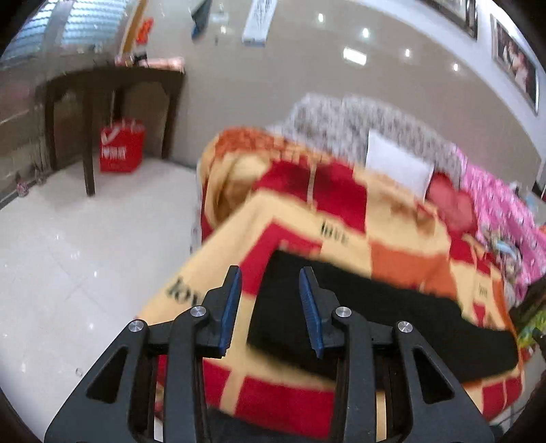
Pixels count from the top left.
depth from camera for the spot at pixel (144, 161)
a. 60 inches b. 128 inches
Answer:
a
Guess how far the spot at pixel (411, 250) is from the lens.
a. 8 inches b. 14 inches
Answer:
b
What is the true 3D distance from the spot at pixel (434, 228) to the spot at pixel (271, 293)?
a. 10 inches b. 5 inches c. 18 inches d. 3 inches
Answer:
c
